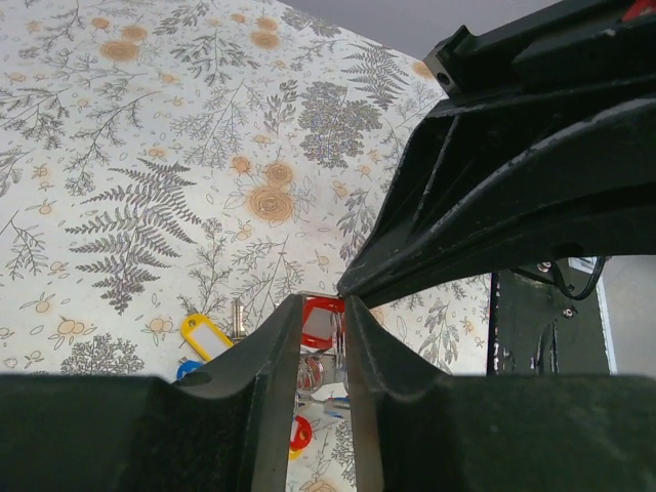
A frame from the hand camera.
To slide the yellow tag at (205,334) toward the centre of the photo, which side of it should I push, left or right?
left
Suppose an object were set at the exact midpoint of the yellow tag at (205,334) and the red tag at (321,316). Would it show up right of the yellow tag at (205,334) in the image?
yes
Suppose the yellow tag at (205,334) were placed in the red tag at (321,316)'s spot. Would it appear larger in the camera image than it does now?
yes
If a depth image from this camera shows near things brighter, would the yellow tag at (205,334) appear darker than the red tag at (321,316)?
yes
